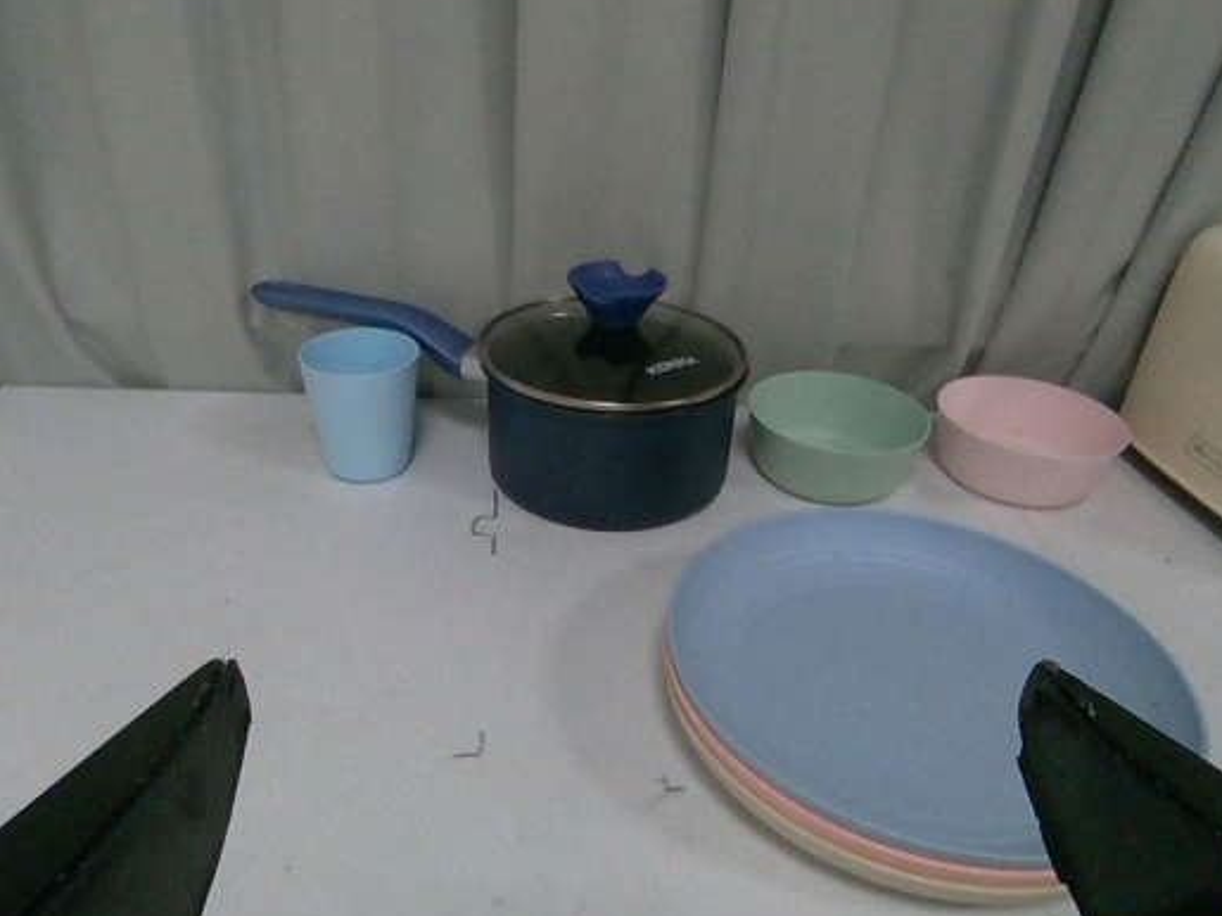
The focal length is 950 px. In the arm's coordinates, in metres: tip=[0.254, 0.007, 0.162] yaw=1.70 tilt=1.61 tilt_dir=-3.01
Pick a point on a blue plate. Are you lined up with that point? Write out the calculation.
Blue plate: pixel (857, 651)
Spot straight below the gripper: below the image
Offset right in the image ≈ 0.164 m
Offset up in the image ≈ 0.295 m
Image right, in the arm's axes = (cos(yaw), sin(yaw)) = (cos(1.70), sin(1.70)) = (-0.129, 0.992)
Image up, in the arm's axes = (-sin(yaw), cos(yaw)) = (-0.992, -0.129)
Move = offset right * image right + offset up * image up = 0.164 * (-0.129, 0.992) + 0.295 * (-0.992, -0.129) = (-0.314, 0.125) m
Target = tip + move = (0.254, 0.007) + (-0.314, 0.125) = (-0.060, 0.132) m
Length of the move = sqrt((-0.314)^2 + 0.125^2) = 0.338 m
Lined up (within 0.02 m)? 0.338 >= 0.02, so no
